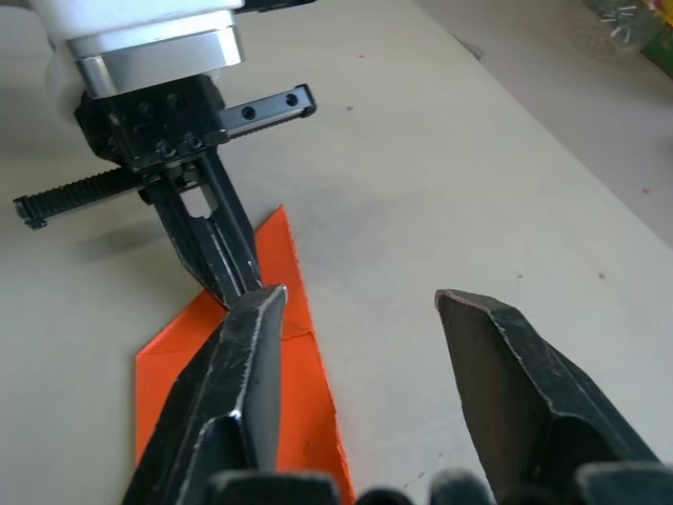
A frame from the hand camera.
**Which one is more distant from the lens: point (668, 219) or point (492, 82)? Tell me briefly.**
Given point (668, 219) and point (492, 82), the farther one from the lens is point (492, 82).

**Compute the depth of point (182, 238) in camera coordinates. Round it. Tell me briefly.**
Along the camera's viewing axis, point (182, 238) is 0.16 m out.

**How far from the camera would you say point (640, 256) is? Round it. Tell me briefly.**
The distance between the lens and point (640, 256) is 0.22 m.

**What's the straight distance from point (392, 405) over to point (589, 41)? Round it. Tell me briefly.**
Taking depth into account, point (392, 405) and point (589, 41) are 0.38 m apart.

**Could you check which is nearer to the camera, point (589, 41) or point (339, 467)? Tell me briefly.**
The nearer to the camera, of point (589, 41) and point (339, 467), is point (339, 467).

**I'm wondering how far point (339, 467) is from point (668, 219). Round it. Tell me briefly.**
Point (668, 219) and point (339, 467) sit about 0.24 m from each other.

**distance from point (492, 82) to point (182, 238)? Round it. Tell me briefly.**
The 3D distance between point (492, 82) and point (182, 238) comes to 0.27 m.

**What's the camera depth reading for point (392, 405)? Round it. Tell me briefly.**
The distance between the lens and point (392, 405) is 0.16 m.

